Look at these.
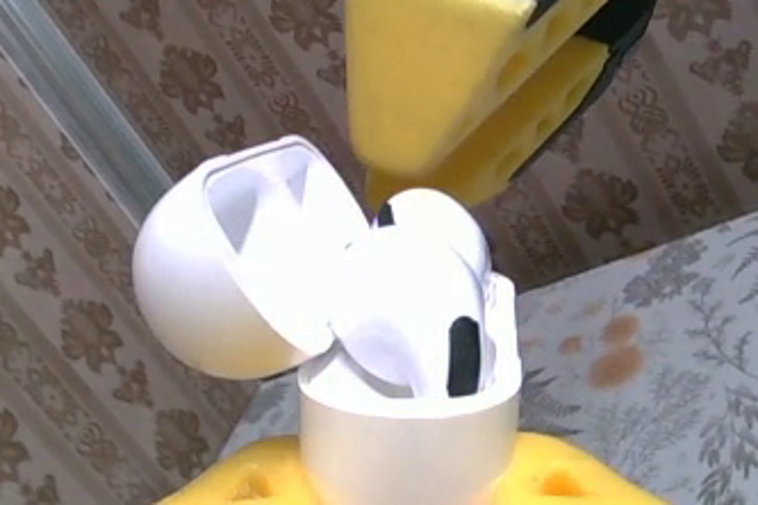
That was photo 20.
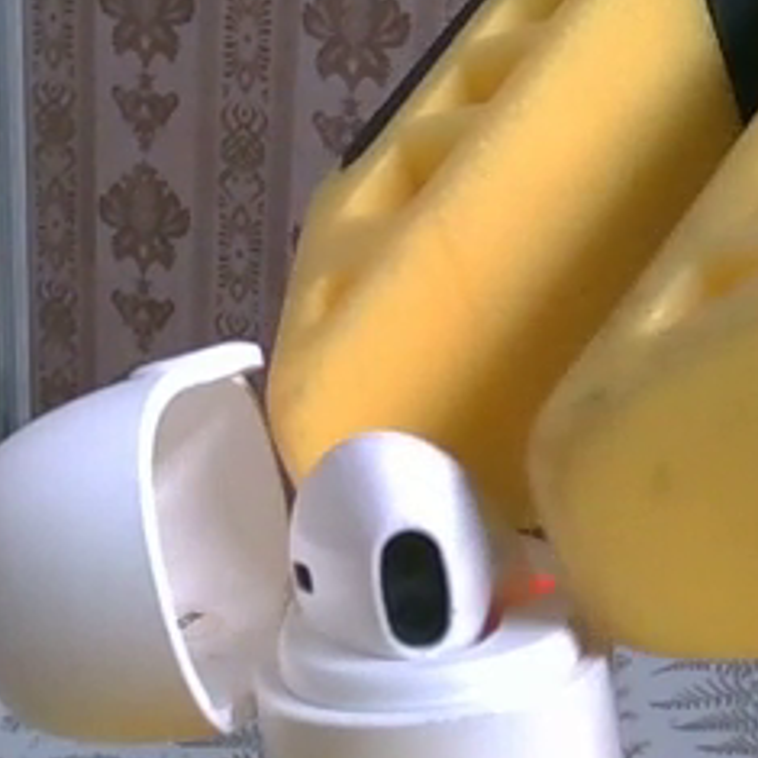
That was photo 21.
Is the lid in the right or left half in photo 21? Left
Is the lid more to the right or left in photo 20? Left
